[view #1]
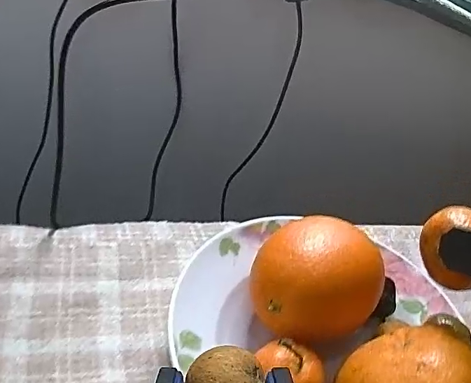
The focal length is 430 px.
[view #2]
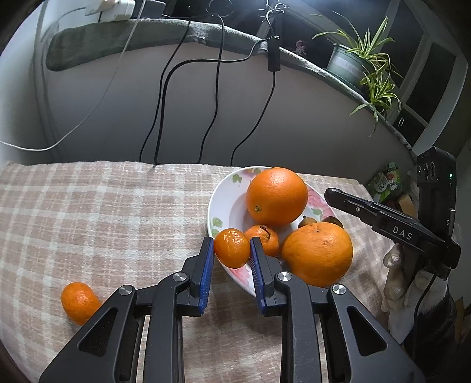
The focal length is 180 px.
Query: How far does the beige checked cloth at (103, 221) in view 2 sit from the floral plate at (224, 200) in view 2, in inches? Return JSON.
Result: {"estimate_in": 5.3}
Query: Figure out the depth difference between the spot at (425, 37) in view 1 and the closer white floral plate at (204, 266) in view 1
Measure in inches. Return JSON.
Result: {"estimate_in": 7.1}
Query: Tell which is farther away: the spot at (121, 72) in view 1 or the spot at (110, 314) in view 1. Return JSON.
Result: {"estimate": "spot at (121, 72) in view 1"}
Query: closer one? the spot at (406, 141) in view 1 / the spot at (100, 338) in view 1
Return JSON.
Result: {"estimate": "spot at (100, 338) in view 1"}
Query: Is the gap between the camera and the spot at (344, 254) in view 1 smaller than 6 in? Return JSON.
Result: {"estimate": false}
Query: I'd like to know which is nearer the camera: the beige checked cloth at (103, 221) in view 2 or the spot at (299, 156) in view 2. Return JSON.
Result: {"estimate": "beige checked cloth at (103, 221) in view 2"}
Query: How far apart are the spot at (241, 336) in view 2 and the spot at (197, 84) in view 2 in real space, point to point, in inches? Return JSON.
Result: {"estimate_in": 14.6}
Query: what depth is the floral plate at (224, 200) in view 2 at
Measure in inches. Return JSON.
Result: {"estimate_in": 7.5}
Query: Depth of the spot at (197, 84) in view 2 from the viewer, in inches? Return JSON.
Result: {"estimate_in": 11.0}
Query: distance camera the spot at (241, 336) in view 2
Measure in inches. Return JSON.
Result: {"estimate_in": 5.0}
